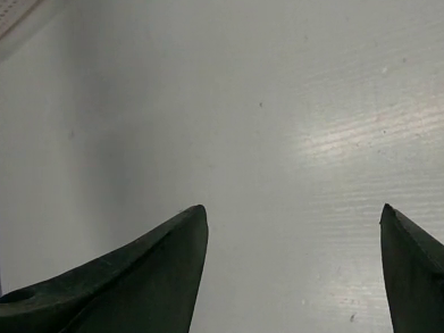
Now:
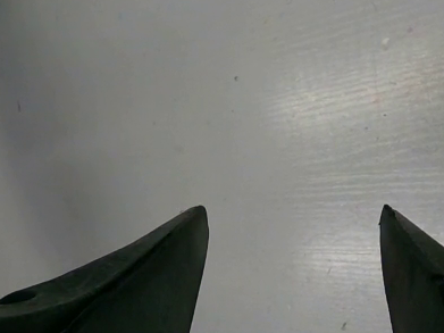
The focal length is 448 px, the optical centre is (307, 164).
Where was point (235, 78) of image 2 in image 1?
[260, 104]
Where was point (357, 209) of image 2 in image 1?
[362, 213]
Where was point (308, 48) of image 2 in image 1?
[321, 77]
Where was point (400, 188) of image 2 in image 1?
[398, 193]
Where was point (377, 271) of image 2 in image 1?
[379, 269]
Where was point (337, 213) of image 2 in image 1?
[346, 217]
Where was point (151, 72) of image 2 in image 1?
[188, 100]
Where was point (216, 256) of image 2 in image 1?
[240, 259]
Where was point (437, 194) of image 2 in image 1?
[429, 198]
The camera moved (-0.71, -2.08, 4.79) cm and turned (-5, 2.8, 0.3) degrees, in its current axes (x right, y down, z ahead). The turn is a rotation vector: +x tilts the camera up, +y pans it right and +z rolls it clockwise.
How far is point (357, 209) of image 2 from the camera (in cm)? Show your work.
In image 1: (362, 213)
Lens distortion: small
Without the rotation = (362, 213) rotated by (5, -2.8, -0.3) degrees = (340, 173)
Shift in y = 173 - 209 = -36 px
Pixels from centre = 173 - 164 = 9 px
Depth = (focal length × move down - pixels from centre × move ahead) / shift = (448 × (-2.08) - 9 × 4.79) / (-36) = (-931.84 - 43.11) / (-36) = -974.95 / (-36) = 27.1 cm
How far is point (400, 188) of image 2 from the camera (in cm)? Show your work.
In image 1: (398, 193)
Lens distortion: small
Without the rotation = (398, 193) rotated by (5, -2.8, -0.3) degrees = (375, 153)
Shift in y = 153 - 188 = -35 px
Pixels from centre = 153 - 164 = -11 px
Depth = (focal length × move down - pixels from centre × move ahead) / shift = (448 × (-2.08) - (-11) × 4.79) / (-35) = (-931.84 - (-52.69)) / (-35) = -879.15 / (-35) = 25.1 cm
